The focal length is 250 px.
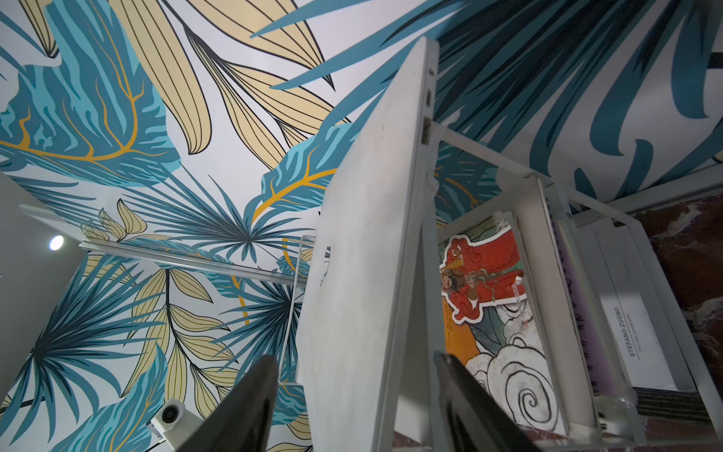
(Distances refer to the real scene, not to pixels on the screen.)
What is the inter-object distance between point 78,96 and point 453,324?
0.538 m

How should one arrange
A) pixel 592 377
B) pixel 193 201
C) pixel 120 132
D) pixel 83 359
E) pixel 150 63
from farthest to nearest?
1. pixel 83 359
2. pixel 193 201
3. pixel 120 132
4. pixel 150 63
5. pixel 592 377

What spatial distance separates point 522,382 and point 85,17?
1.635ft

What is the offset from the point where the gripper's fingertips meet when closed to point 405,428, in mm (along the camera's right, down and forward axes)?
(26, 51, 39)

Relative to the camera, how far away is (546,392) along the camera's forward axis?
19.4cm

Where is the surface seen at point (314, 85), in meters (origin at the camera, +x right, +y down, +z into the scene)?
(-0.044, -0.136, 0.273)

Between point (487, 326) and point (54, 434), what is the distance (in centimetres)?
109.3

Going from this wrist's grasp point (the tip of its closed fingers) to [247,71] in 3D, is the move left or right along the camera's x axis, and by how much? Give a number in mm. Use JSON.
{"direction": "left", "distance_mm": 115}

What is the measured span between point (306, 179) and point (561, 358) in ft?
1.228

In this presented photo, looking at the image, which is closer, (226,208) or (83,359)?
(226,208)

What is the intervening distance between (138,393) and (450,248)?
3.239 ft

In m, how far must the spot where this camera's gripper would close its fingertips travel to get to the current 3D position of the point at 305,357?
0.181

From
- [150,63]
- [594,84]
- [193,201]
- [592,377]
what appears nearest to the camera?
[592,377]

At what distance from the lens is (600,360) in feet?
0.616

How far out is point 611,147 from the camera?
0.961 ft

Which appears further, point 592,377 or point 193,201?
point 193,201

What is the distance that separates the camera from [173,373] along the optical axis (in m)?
0.802

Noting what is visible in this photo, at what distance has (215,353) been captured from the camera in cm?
86.4

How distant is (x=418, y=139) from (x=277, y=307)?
3.304 feet

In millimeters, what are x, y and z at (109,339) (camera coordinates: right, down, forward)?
(-744, 333, 768)

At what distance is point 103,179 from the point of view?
0.504 meters

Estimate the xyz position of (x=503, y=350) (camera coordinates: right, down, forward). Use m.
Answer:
(0.136, 0.110, 0.234)

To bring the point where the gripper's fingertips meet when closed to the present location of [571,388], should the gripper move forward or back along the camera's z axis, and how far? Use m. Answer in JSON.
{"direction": "forward", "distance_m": 0.087}

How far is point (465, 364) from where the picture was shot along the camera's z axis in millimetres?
267

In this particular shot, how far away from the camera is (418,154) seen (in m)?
0.106

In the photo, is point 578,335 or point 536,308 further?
point 536,308

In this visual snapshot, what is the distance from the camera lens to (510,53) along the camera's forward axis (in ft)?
0.722
